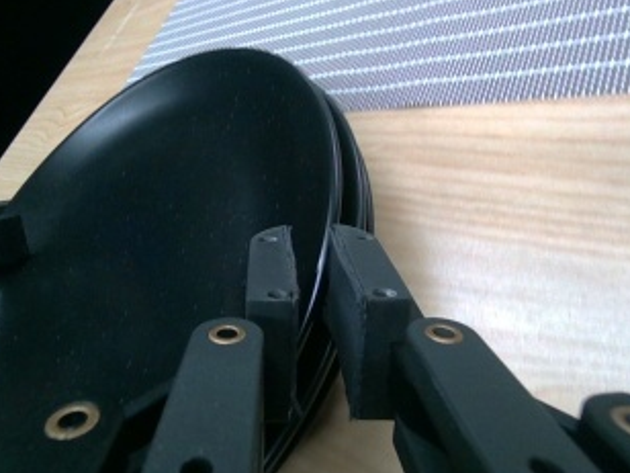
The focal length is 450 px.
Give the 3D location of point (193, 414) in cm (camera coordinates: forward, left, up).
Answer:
(5.2, 1.4, -2.1)

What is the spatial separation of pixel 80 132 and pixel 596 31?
0.787ft

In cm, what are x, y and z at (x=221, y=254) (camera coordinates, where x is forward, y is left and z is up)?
(17.4, 3.7, -0.7)

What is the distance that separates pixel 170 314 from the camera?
0.570 ft

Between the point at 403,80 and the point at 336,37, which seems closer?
the point at 403,80

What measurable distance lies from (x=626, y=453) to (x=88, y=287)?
20.4 centimetres

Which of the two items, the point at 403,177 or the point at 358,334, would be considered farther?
the point at 403,177

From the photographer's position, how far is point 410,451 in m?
0.07

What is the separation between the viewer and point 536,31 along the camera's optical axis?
0.591 feet

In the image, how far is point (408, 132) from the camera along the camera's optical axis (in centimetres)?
18.7

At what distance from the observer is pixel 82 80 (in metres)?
0.42

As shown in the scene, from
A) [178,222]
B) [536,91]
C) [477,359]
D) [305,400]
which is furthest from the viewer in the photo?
[178,222]

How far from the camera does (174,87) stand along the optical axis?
21.7 cm

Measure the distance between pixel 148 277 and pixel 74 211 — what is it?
0.234 ft

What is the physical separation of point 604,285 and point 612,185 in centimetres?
3.2

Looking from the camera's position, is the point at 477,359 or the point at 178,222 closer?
the point at 477,359

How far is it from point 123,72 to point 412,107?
29.4 cm

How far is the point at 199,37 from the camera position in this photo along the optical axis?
0.34 meters

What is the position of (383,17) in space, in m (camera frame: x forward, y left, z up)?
(0.232, -0.035, 0.113)

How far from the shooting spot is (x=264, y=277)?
7.9 centimetres

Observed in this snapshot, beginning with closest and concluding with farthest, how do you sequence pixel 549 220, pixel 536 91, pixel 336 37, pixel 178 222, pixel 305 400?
pixel 305 400, pixel 549 220, pixel 536 91, pixel 178 222, pixel 336 37

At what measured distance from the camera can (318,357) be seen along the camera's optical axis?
95mm

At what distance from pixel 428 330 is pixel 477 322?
7.5 centimetres
